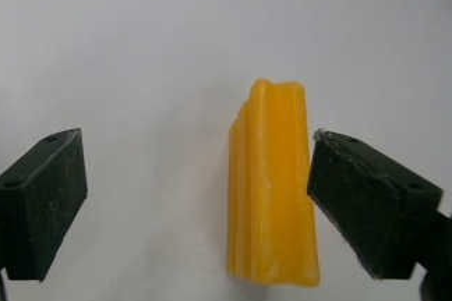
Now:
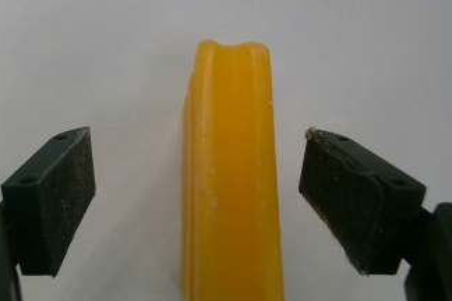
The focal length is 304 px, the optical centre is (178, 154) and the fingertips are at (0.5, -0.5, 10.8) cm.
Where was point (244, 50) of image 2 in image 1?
[287, 86]
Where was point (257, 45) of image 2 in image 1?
[296, 83]
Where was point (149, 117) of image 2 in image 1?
[202, 136]
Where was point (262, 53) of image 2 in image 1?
[299, 89]
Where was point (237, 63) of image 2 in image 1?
[282, 94]
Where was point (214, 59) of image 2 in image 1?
[266, 91]
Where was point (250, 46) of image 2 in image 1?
[291, 84]
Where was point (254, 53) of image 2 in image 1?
[294, 88]
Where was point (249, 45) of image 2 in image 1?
[290, 83]
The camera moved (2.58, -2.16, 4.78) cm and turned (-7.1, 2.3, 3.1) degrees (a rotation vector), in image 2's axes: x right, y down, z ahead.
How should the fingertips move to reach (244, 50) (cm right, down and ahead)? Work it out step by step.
In image 1: (287, 86)
Lens distortion: small
Corrected for the turn = (287, 86) rotated by (7.1, -2.3, -3.1) degrees = (272, 41)
Parallax in x = 272 − 244 = 28 px
Pixels from centre = 272 − 178 = 94 px
Depth = (focal length × move right − pixels from centre × move ahead) ÷ parallax = (304 × 2.58 − 94 × 4.78) ÷ 28 = (784.32 − 449.32) ÷ 28 = 335 ÷ 28 = 12.0 cm
Right of the camera = (x − centre x) × depth ÷ focal length = (244 − 178) × 12.0 ÷ 304 = 2.6 cm
Down from the camera = (y − centre y) × depth ÷ focal length = (50 − 154) × 12.0 ÷ 304 = -4.1 cm
Offset = (right, down, depth) − fingertips = (2.6, -4.1, 12.0) − (0.5, -0.5, 10.8) = (2.1, -3.6, 1.2) cm
Between the fingers? no
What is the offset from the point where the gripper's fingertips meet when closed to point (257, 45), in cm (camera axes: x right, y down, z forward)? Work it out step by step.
In image 1: (296, 83)
Lens distortion: small, but the point shifts too little to triangulate reliably
Depth by eye ≈ 11.9 cm
Right of the camera = (x − centre x) × depth ÷ focal length = (257 − 178) × 11.9 ÷ 304 = 3.1 cm
Down from the camera = (y − centre y) × depth ÷ focal length = (45 − 154) × 11.9 ÷ 304 = -4.3 cm
Offset = (right, down, depth) − fingertips = (3.1, -4.3, 11.9) − (0.5, -0.5, 10.8) = (2.6, -3.8, 1.1) cm
Between the fingers? no
